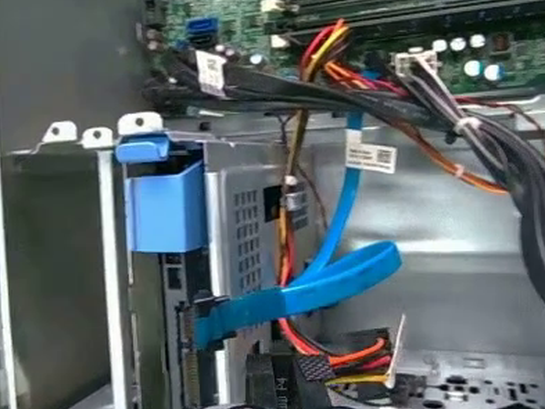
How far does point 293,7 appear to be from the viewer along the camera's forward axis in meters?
0.296

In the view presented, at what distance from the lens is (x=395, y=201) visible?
0.315 metres

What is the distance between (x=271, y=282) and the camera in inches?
9.74

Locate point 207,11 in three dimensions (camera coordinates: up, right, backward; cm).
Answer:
(11.6, -3.9, -32.2)

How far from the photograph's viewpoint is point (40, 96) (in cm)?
23.1

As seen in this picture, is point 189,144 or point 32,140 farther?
point 32,140

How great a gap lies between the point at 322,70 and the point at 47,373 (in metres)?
0.184

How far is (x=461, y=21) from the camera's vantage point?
0.864ft

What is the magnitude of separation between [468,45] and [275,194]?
0.124m

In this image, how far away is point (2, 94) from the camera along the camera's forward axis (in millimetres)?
201

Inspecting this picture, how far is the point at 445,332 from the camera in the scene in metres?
0.315

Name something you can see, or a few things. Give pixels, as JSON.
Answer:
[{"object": "orange-red wires", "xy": [352, 357]}]

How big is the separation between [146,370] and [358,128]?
5.52 inches

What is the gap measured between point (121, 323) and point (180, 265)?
3.3 centimetres

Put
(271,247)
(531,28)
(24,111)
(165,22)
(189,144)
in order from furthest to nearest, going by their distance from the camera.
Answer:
1. (165,22)
2. (531,28)
3. (271,247)
4. (24,111)
5. (189,144)

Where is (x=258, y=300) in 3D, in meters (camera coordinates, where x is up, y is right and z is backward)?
(-0.025, -0.004, -0.149)

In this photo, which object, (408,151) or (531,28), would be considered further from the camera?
(408,151)

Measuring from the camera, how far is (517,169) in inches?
8.48
